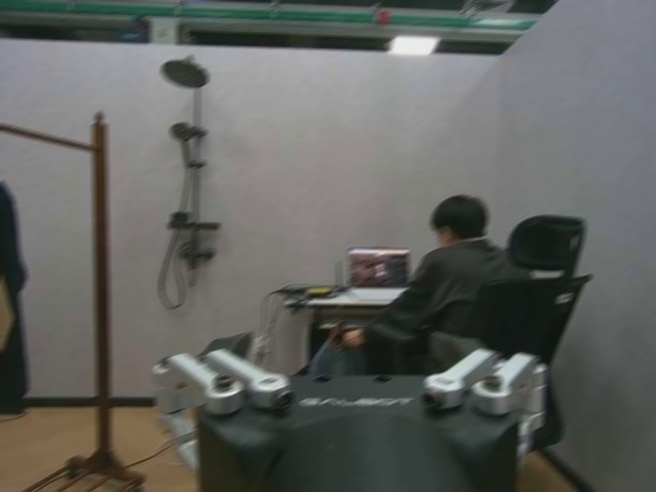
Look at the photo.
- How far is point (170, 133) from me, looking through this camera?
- 2.34 metres
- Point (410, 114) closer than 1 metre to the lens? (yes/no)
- no
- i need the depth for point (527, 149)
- 2.07 metres
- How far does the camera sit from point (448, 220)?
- 1.51 metres
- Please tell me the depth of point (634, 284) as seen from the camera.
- 1.38 metres
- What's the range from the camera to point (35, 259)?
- 2.34 metres
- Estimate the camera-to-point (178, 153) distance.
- 2.35 metres
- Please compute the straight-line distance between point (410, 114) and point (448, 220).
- 1.11 metres
